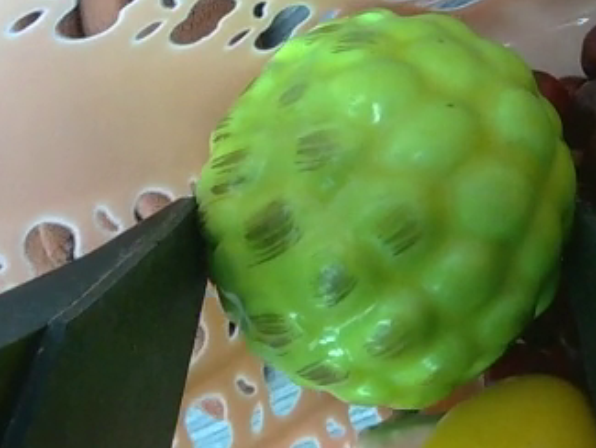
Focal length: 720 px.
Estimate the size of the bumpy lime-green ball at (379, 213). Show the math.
True size ≈ 7.0 cm
Opposite edges: (252, 349), (522, 61)
Size in the image = sqrt((522 - 252)^2 + (349 - 61)^2) = 395 px
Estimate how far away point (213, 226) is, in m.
0.12
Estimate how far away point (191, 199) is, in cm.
13.8
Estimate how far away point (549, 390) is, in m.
0.14
